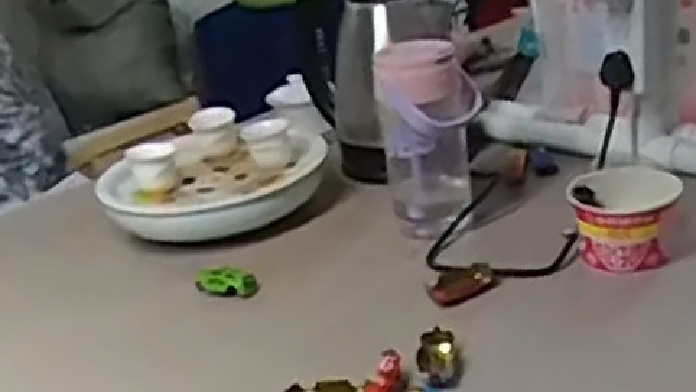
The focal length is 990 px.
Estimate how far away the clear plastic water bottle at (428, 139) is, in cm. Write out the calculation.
Opposite edges: (408, 40), (438, 235)
Real span ≈ 18.8 cm
Span in pixels = √((438 - 408)² + (235 - 40)²) = 197 px
Distance = focal length × real span / span in pixels = 990 × 18.8 / 197 = 94.5 cm
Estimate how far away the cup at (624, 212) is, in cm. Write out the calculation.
Opposite edges: (565, 191), (683, 191)
Real span ≈ 10.2 cm
Span in pixels = 683 - 565 = 118 px
Distance = focal length × real span / span in pixels = 990 × 10.2 / 118 = 85.6 cm
